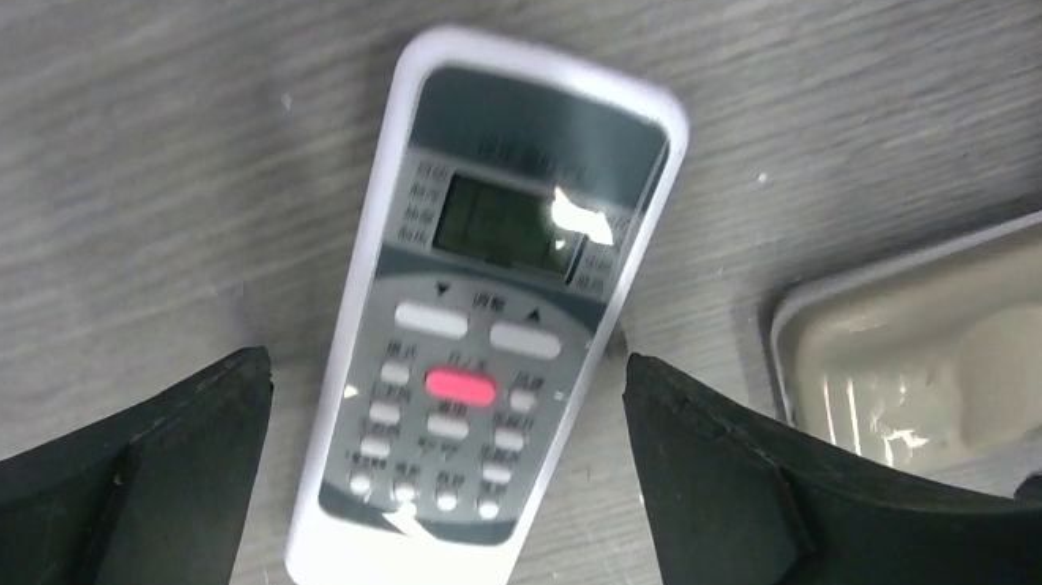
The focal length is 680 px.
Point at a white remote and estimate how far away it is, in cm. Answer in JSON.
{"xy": [529, 153], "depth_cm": 12.0}
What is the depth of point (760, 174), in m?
0.139
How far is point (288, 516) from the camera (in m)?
0.173
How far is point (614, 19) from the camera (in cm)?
12.6
